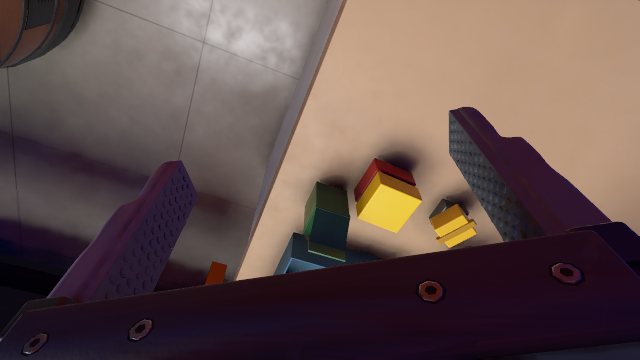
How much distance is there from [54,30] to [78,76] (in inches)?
9.51

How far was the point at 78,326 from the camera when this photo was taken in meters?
0.07

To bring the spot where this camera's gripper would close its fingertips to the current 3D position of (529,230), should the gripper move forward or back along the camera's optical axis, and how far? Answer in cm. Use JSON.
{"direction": "back", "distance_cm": 6.4}

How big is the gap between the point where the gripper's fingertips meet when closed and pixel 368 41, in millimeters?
255

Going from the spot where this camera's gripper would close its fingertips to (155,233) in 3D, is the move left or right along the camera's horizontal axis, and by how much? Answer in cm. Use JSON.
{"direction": "left", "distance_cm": 5.4}

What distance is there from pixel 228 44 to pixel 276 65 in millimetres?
153

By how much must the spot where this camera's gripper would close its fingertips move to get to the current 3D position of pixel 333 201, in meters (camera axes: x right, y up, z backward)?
(0.019, -0.036, -0.281)

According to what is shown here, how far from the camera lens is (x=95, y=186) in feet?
4.45

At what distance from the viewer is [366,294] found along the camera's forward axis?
0.06 m

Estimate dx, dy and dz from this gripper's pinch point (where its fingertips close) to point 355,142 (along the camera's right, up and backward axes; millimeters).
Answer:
(45, 35, -276)

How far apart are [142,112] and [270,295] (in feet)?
4.25

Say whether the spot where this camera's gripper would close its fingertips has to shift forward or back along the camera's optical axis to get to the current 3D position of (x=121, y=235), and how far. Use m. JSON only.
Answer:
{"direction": "back", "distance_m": 0.040}

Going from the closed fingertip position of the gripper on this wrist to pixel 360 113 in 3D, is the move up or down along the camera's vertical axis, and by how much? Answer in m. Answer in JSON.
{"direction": "up", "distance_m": 0.065}

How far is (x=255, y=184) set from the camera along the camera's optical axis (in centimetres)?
135.4

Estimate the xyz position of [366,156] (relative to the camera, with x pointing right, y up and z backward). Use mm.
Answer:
(57, 29, -439)

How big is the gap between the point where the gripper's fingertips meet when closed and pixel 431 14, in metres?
0.27

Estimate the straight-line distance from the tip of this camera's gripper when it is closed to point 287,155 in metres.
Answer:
0.29

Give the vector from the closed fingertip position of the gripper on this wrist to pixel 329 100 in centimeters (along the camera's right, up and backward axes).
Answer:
(1.3, 7.8, -24.8)

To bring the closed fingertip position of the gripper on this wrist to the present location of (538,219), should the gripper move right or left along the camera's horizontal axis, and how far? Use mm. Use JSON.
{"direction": "right", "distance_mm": 53}

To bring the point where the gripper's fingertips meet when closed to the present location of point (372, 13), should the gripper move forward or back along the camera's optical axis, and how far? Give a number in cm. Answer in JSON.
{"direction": "forward", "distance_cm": 19.9}
